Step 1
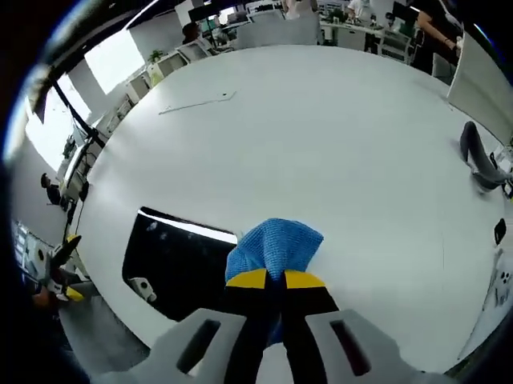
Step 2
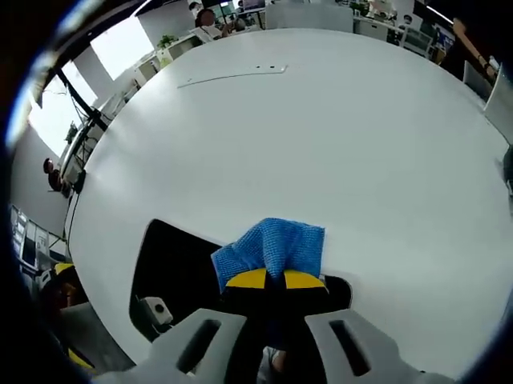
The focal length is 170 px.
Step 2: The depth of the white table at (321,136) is 0.18m.
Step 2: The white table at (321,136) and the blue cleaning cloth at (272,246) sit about 0.14m from each other.
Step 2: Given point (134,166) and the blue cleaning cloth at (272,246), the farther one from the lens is point (134,166).
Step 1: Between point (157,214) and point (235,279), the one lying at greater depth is point (157,214).
